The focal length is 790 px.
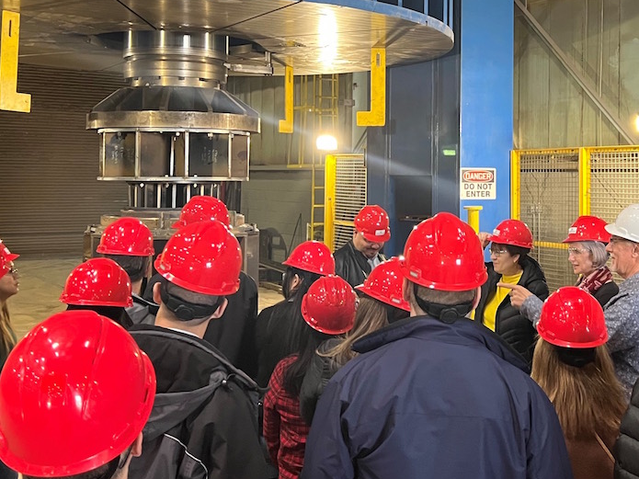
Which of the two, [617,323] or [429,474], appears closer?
[429,474]

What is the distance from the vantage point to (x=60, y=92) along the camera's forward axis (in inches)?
606

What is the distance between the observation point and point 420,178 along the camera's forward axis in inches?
298

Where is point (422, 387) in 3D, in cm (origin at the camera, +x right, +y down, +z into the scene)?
(26, 37, 197)

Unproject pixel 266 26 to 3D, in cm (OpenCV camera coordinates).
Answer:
(-37, -151, 559)

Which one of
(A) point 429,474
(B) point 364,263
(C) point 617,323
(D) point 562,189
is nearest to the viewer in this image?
(A) point 429,474

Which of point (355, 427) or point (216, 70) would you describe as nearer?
point (355, 427)

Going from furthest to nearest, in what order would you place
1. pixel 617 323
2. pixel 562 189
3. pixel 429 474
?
1. pixel 562 189
2. pixel 617 323
3. pixel 429 474

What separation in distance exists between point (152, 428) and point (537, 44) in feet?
40.5

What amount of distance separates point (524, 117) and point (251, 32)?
868 cm

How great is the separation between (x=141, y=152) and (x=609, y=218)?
507 centimetres

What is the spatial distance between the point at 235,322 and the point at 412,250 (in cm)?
203

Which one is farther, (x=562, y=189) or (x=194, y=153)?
(x=562, y=189)

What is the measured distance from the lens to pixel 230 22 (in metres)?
5.48

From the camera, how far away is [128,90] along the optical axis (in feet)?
19.2

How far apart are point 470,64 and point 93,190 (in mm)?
10603

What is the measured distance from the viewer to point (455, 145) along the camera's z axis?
7106mm

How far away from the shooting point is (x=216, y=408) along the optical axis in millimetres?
2169

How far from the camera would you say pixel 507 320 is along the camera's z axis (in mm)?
4140

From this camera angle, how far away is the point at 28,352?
1.47 metres

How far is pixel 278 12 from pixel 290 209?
10.9m

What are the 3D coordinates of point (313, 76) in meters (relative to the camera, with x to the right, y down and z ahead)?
(-0.12, -3.18, 15.36)

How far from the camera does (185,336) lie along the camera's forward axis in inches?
90.0
